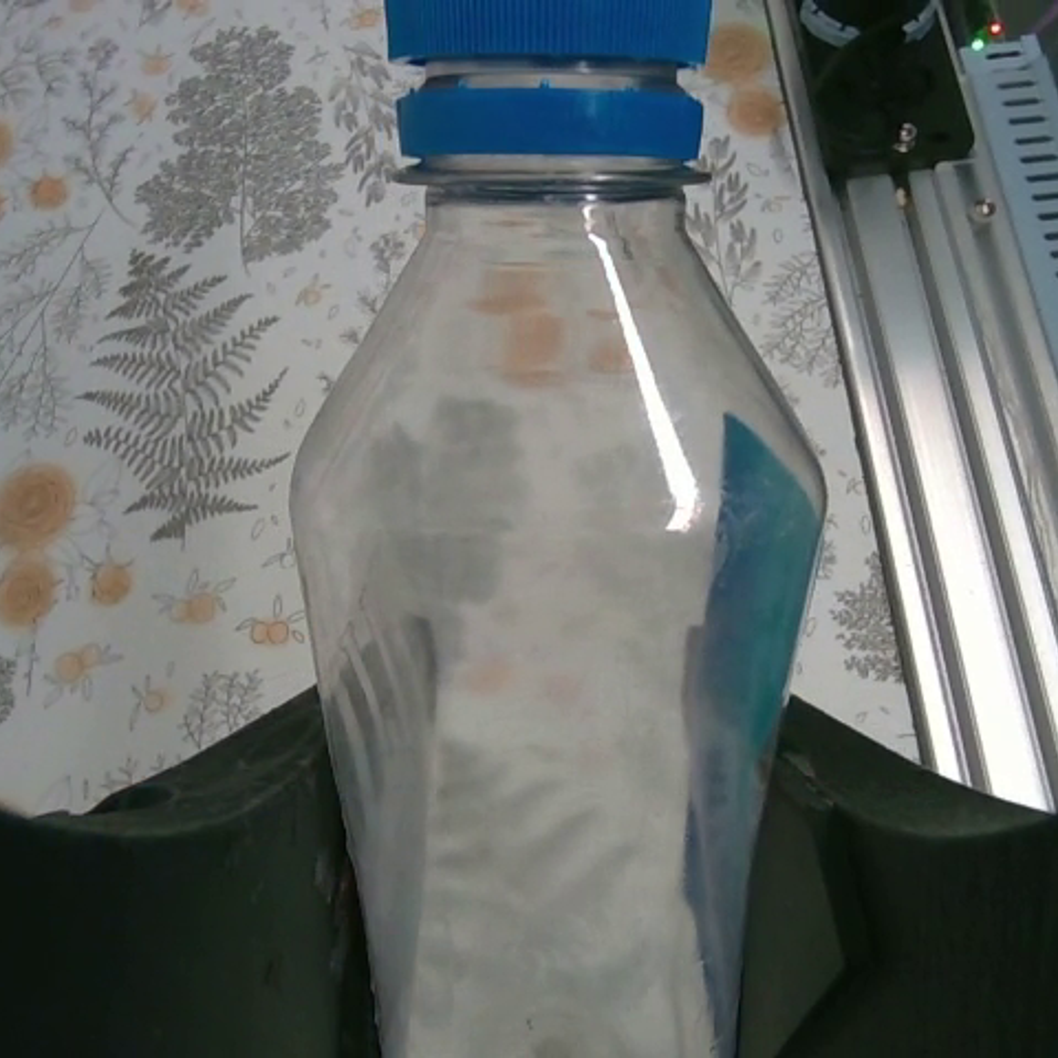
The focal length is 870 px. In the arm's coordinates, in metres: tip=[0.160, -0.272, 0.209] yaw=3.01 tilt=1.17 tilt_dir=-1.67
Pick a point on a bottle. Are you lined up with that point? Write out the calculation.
Bottle: pixel (556, 490)
Spot straight below the gripper: (558, 639)
Error right in the image ~ 0.007 m
Error up in the image ~ -0.001 m
Image right, in the arm's axes = (cos(yaw), sin(yaw)) = (cos(3.01), sin(3.01)) = (-0.991, 0.131)
Image up, in the arm's axes = (-sin(yaw), cos(yaw)) = (-0.131, -0.991)
Move = error right * image right + error up * image up = 0.007 * (-0.991, 0.131) + (-0.001) * (-0.131, -0.991) = (-0.007, 0.002) m
New position = tip + move = (0.160, -0.272) + (-0.007, 0.002) = (0.153, -0.270) m
Distance to move = sqrt((-0.007)**2 + 0.002**2) = 0.007 m
Lined up (within 0.02 m)? 0.007 < 0.02, so yes
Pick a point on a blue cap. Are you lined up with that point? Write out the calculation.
Blue cap: pixel (468, 115)
Spot straight below the gripper: (558, 639)
Error right in the image ~ 0.000 m
Error up in the image ~ 0.028 m
Image right, in the arm's axes = (cos(yaw), sin(yaw)) = (cos(3.01), sin(3.01)) = (-0.991, 0.131)
Image up, in the arm's axes = (-sin(yaw), cos(yaw)) = (-0.131, -0.991)
Move = error right * image right + error up * image up = 0.000 * (-0.991, 0.131) + 0.028 * (-0.131, -0.991) = (-0.004, -0.028) m
New position = tip + move = (0.160, -0.272) + (-0.004, -0.028) = (0.156, -0.300) m
Distance to move = sqrt((-0.004)**2 + (-0.028)**2) = 0.028 m
Lined up (within 0.02 m)? 0.028 >= 0.02, so no
